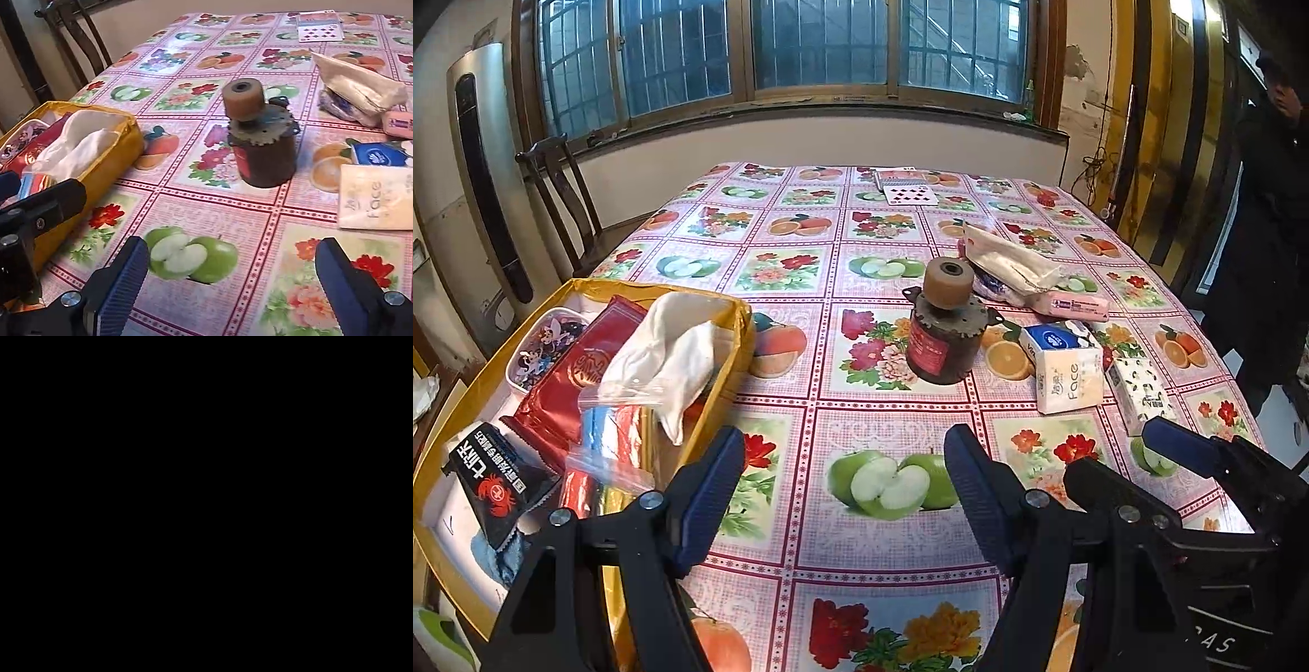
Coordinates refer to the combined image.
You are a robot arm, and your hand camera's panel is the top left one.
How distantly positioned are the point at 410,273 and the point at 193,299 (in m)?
0.162

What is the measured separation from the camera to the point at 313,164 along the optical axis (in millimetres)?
264

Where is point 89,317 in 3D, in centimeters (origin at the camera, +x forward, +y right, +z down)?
(7.1, -3.5, 4.3)

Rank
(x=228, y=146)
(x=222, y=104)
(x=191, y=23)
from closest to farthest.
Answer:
(x=228, y=146) < (x=222, y=104) < (x=191, y=23)

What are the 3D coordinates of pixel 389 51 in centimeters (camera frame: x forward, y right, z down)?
(40.3, 32.0, -20.7)

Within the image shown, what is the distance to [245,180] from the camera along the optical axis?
267mm

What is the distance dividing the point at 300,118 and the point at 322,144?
5.2 cm

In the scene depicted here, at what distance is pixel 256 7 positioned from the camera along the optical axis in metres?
1.268

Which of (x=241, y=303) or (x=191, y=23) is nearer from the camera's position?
(x=241, y=303)

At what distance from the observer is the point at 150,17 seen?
60.98 inches

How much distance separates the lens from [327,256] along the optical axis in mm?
101

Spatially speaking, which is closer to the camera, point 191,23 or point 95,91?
point 95,91

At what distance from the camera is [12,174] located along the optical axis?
174 millimetres

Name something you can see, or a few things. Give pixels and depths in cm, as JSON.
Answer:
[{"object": "blue pack", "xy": [377, 154], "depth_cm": 21.8}, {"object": "yellow box", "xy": [110, 161], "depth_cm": 29.8}, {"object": "white cloth", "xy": [82, 142], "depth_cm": 29.9}, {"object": "crumpled cream bag", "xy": [358, 88], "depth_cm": 25.8}]

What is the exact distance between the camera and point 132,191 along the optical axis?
303 millimetres

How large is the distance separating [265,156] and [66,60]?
2174mm

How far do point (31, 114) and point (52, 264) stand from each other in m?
0.279

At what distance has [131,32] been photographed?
167.2 cm
